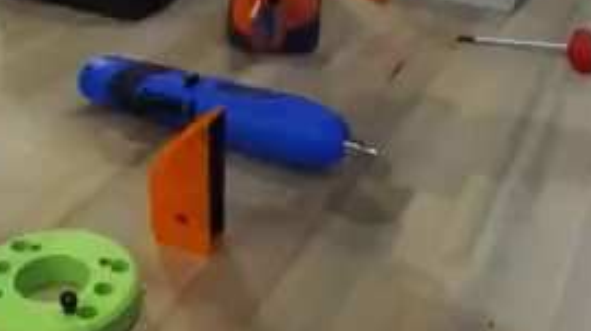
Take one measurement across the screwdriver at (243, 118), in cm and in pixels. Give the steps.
Physical span ≈ 22.1 cm
Opposite edges: (79, 77), (376, 152)
Span in pixels = √((376 - 79)² + (152 - 77)²) = 306 px
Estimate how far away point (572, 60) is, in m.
0.706
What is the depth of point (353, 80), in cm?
66.5
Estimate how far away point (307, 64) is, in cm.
68.4
